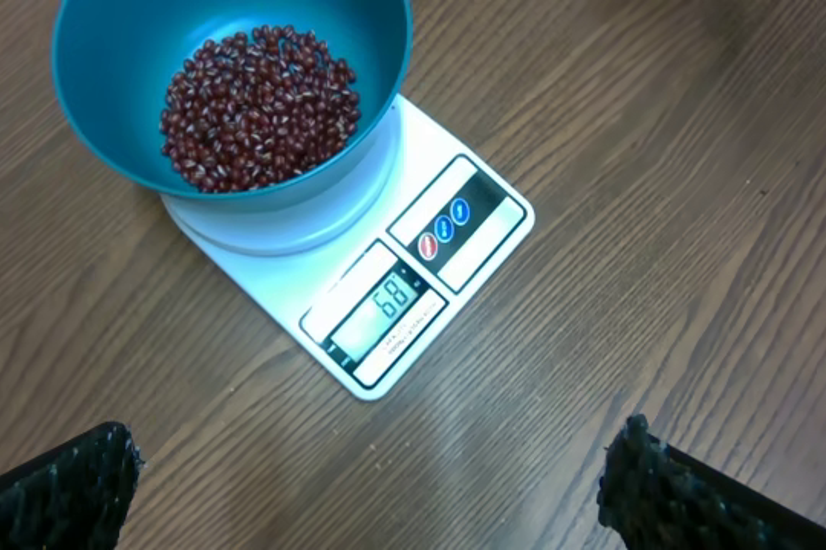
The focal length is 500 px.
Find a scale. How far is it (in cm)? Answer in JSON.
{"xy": [364, 265], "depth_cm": 28.2}
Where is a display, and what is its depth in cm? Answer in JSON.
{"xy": [381, 307], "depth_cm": 27.9}
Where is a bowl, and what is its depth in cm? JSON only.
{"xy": [126, 40], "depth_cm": 26.5}
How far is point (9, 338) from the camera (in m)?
0.30
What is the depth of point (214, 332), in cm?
29.6
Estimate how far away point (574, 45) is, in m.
0.34
